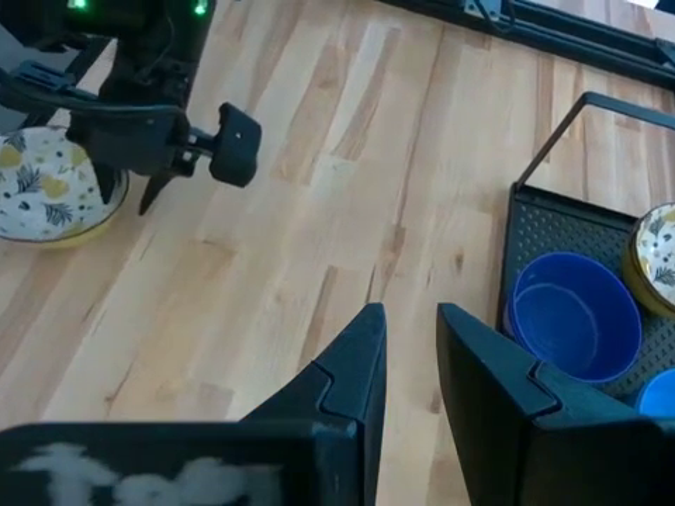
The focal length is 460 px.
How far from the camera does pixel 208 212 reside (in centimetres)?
46.4

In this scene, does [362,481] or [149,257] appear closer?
[362,481]

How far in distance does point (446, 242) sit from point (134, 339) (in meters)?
0.306

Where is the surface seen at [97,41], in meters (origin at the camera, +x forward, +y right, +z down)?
(0.548, -0.275, -0.244)

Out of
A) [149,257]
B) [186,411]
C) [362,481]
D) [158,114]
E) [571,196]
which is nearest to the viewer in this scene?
[362,481]

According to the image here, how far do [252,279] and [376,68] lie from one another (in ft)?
1.054

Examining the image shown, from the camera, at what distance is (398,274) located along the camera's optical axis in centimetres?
45.3

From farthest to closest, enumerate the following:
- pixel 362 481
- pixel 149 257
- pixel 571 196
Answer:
pixel 571 196 > pixel 149 257 > pixel 362 481

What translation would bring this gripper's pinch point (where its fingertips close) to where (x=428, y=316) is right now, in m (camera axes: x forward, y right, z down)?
(0.328, 0.067, 0.043)

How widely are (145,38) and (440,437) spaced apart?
381 millimetres

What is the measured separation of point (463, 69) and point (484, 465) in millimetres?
605

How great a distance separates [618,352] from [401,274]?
20.9 cm

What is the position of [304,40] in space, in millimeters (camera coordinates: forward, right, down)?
(586, -41, -271)

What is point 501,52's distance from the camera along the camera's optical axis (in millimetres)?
616

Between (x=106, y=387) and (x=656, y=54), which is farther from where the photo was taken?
(x=656, y=54)

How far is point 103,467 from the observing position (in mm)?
35

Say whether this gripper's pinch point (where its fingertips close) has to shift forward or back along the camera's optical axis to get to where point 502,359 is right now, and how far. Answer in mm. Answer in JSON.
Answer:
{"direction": "back", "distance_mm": 33}

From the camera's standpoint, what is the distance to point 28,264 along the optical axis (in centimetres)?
42.4

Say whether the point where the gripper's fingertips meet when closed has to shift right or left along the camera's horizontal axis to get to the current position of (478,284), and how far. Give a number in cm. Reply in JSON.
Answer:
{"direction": "right", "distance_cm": 12.4}

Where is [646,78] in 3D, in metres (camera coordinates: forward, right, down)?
(0.619, 0.446, -0.254)

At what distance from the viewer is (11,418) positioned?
0.369 meters

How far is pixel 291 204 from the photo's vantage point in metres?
0.477

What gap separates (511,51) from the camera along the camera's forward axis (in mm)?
620

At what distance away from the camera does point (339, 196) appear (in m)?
0.487

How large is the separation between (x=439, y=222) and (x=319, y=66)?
252 mm

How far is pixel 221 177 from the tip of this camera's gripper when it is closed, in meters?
0.320

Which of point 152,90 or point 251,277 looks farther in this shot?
point 251,277
